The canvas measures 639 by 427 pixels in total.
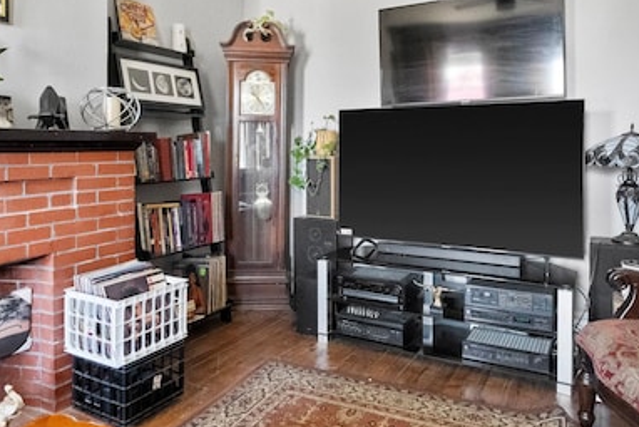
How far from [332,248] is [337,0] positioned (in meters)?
1.67

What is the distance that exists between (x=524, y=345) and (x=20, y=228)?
2.21 metres

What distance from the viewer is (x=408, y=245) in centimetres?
272

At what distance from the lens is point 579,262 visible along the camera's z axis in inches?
102

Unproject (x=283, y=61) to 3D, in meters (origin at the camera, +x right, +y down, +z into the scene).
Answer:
(-0.23, -1.01, 3.11)

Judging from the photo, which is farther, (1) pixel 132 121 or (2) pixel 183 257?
(2) pixel 183 257

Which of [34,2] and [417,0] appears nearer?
[34,2]

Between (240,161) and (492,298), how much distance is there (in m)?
1.77

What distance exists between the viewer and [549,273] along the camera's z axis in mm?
2420

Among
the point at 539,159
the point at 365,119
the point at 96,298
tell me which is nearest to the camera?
the point at 96,298

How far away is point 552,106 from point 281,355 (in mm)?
1853

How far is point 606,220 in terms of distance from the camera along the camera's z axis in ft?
8.15

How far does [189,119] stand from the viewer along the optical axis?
317cm

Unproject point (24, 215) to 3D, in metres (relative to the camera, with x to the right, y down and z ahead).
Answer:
(-1.11, 0.00, 1.88)

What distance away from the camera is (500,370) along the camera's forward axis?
2.39m

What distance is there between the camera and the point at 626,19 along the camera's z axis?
2.34 meters

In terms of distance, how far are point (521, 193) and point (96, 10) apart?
227cm

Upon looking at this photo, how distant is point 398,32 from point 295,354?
196 cm

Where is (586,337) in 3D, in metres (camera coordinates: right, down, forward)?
(0.90, 0.41, 1.62)

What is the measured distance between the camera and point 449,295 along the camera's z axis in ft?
8.54

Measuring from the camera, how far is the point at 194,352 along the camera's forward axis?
2.66 m

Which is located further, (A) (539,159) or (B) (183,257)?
(B) (183,257)

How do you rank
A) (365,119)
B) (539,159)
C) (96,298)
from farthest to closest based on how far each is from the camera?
(365,119) > (539,159) > (96,298)
